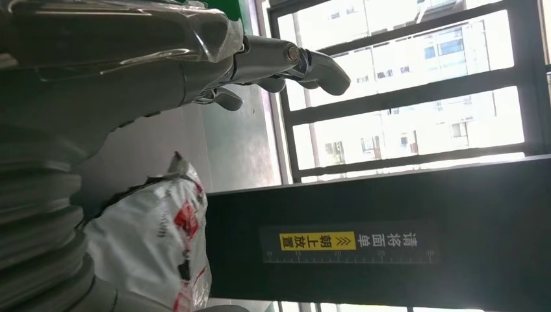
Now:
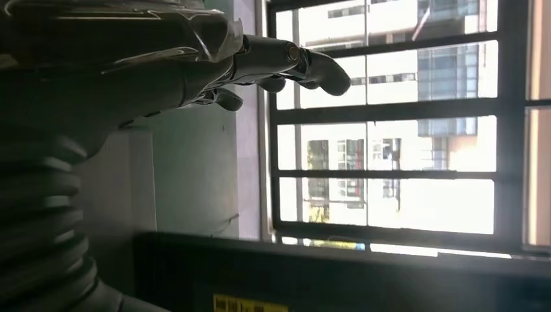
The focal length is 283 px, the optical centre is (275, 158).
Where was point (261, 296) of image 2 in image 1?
[323, 226]
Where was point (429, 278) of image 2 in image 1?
[487, 176]
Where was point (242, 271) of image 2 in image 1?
[302, 206]
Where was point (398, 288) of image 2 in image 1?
[458, 192]
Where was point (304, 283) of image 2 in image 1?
[364, 204]
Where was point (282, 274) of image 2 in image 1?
[342, 201]
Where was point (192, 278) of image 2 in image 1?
[254, 223]
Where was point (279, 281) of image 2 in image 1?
[339, 208]
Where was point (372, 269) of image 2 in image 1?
[430, 178]
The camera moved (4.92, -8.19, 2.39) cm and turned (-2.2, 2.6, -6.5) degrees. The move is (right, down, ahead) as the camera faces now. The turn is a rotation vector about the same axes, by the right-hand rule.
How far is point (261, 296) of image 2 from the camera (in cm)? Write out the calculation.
Same point in image 1: (323, 226)
Lens distortion: small
Without the rotation = (323, 226) rotated by (2.2, -2.6, 6.5) degrees = (302, 218)
Shift in y = 218 − 296 = -78 px
Pixels from centre = 218 − 158 = 60 px
Depth = (focal length × move down − pixels from centre × move ahead) / shift = (283 × (-8.19) − 60 × 2.39) / (-78) = (-2317.77 − 143.4) / (-78) = -2461.17 / (-78) = 31.6 cm
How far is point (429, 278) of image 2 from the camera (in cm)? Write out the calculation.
Same point in image 1: (487, 176)
Lens distortion: small
Without the rotation = (487, 176) rotated by (2.2, -2.6, 6.5) degrees = (464, 187)
Shift in y = 187 − 278 = -91 px
Pixels from centre = 187 − 158 = 29 px
Depth = (focal length × move down − pixels from centre × move ahead) / shift = (283 × (-8.19) − 29 × 2.39) / (-91) = (-2317.77 − 69.31) / (-91) = -2387.08 / (-91) = 26.2 cm
